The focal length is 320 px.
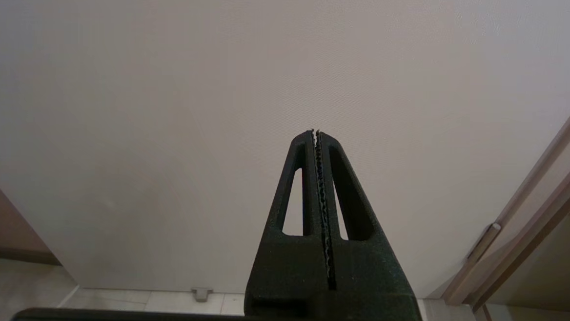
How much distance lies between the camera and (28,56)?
41.7 cm

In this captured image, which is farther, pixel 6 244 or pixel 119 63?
pixel 6 244

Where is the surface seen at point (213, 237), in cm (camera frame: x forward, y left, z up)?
(66.7, 15.1, -16.2)

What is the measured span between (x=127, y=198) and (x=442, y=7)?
0.588 m

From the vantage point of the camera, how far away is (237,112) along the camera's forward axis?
0.468 metres

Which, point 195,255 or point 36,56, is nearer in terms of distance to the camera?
point 36,56

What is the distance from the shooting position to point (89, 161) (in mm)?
537

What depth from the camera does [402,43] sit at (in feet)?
1.268

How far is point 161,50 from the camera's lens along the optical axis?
0.408 metres

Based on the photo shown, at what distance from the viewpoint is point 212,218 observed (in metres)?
0.626

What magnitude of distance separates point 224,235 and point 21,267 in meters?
0.668

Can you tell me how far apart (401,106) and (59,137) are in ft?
1.753

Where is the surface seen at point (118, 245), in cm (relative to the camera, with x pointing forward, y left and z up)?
(69.6, 36.9, -18.8)

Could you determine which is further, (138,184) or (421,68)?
(138,184)

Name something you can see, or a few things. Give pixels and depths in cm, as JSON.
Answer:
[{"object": "small floor doorstop", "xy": [201, 293], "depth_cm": 79.1}]

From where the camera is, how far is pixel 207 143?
1.660 feet

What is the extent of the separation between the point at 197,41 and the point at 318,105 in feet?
0.607

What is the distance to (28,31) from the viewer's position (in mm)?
396
